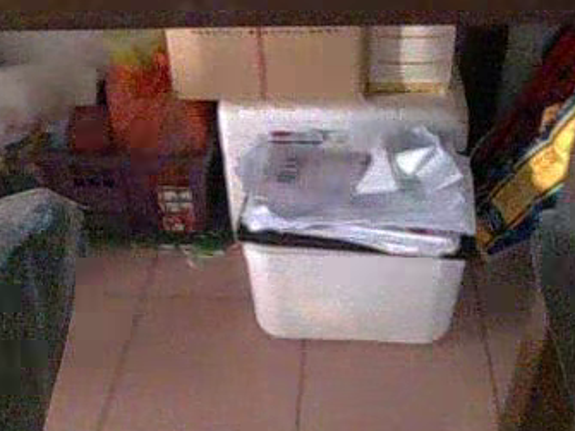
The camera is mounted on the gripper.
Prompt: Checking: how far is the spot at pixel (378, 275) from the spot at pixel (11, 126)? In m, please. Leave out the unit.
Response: 0.665

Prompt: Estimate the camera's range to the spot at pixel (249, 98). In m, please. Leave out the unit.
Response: 1.069

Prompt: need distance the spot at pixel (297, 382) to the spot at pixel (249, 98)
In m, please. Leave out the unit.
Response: 0.430

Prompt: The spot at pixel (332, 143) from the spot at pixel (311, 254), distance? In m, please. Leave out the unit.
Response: 0.181

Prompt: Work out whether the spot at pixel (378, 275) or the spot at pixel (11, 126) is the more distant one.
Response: spot at pixel (11, 126)

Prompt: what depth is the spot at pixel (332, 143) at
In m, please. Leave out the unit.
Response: 1.013

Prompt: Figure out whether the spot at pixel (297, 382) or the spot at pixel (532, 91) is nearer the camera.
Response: spot at pixel (297, 382)

